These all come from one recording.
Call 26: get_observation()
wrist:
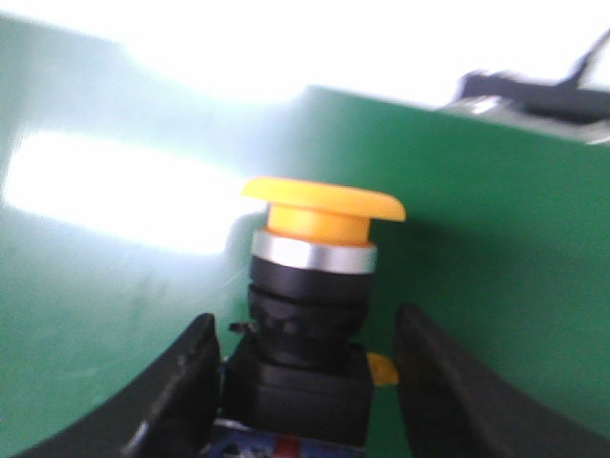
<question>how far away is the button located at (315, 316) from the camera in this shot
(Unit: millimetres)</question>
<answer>99 mm</answer>
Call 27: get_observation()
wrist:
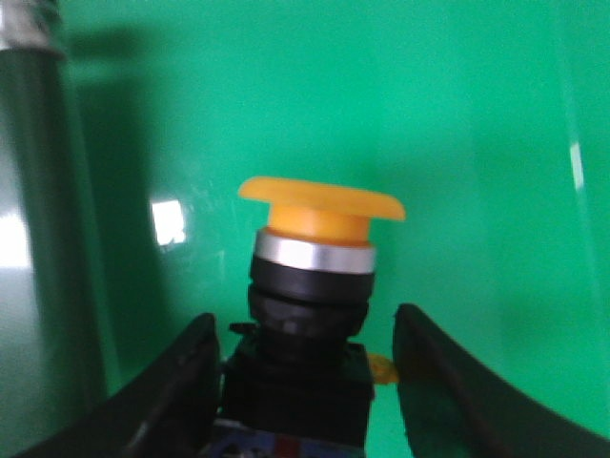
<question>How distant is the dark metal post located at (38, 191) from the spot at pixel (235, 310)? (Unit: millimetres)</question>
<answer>87 mm</answer>
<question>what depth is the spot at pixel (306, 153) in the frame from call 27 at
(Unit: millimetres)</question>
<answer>193 mm</answer>
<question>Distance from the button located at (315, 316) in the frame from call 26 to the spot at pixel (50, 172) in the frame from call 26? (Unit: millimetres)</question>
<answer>109 mm</answer>
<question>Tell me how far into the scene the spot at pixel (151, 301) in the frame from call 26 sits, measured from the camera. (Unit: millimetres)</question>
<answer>157 mm</answer>
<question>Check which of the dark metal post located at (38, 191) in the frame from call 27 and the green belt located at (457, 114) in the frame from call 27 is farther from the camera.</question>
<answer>the green belt</answer>
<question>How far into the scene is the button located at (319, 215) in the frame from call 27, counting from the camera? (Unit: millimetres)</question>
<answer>103 mm</answer>
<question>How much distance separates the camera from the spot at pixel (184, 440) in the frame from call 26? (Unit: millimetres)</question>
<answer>84 mm</answer>
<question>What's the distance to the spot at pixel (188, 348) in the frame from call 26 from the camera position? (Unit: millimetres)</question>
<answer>94 mm</answer>
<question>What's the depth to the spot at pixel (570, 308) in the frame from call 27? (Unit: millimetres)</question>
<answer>208 mm</answer>
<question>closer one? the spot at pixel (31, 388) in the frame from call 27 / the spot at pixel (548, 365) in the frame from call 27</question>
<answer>the spot at pixel (31, 388) in the frame from call 27</answer>
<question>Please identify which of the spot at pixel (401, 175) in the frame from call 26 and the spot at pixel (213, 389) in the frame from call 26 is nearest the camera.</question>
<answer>the spot at pixel (213, 389) in the frame from call 26</answer>
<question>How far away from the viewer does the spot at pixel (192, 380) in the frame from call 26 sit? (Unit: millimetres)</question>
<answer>89 mm</answer>
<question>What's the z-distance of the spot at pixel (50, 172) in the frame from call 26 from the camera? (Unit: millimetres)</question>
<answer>156 mm</answer>
